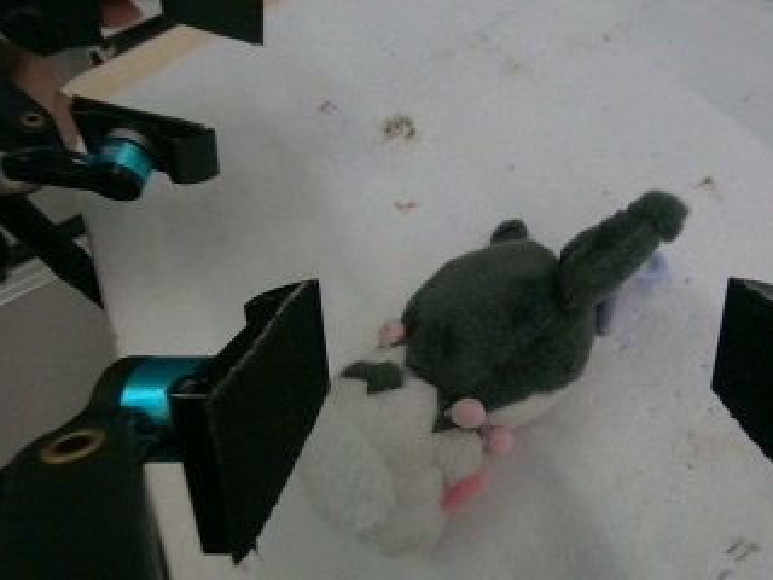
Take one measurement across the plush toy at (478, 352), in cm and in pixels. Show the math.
Physical span: about 10.8 cm
Opposite edges: (332, 521), (582, 233)
Span in pixels = sqrt((582 - 332)^2 + (521 - 233)^2) = 381 px
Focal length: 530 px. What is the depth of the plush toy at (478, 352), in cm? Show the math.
Depth = focal length * physical span / span in pixels = 530 * 10.8 / 381 = 15.0 cm
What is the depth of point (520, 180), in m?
0.25
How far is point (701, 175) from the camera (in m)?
0.23
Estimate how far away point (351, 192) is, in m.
0.26
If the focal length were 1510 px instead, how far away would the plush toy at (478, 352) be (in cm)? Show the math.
Depth = focal length * physical span / span in pixels = 1510 * 10.8 / 381 = 42.8 cm
